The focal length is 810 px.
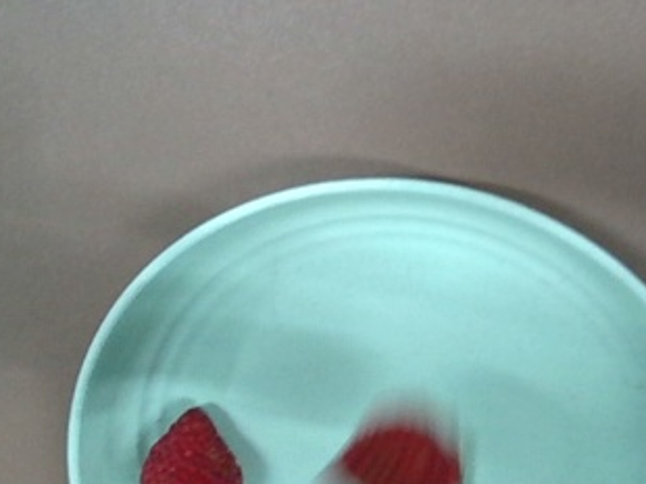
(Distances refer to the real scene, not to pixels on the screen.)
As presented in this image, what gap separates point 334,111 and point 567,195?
0.07 m

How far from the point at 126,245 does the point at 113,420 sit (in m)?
0.06

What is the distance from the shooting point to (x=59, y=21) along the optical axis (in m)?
0.25

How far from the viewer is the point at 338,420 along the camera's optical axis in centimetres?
25.7

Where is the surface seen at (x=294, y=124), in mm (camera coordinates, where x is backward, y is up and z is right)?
(-239, 34, -7)

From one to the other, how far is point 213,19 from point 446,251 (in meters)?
0.09

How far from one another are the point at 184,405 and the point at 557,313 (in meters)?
0.12

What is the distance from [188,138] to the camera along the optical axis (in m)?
0.25

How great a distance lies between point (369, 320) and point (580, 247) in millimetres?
71

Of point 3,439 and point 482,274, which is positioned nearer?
point 482,274

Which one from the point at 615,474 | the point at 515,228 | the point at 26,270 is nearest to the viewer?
the point at 515,228

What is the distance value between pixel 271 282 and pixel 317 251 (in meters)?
0.02

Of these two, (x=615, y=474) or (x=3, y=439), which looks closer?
(x=615, y=474)

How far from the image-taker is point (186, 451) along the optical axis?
0.25m

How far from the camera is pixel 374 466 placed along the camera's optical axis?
0.844 ft

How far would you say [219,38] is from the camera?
23.7 centimetres

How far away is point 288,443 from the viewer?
263 mm

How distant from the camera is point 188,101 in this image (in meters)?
0.24

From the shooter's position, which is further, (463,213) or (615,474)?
(615,474)

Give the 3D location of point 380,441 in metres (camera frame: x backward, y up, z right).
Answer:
(-0.255, -0.064, 0.018)

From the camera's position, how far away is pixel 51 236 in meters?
0.26

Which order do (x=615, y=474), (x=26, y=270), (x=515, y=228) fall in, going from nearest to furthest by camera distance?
(x=515, y=228) → (x=615, y=474) → (x=26, y=270)

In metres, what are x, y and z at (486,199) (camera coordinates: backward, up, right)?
(-0.205, 0.011, 0.042)
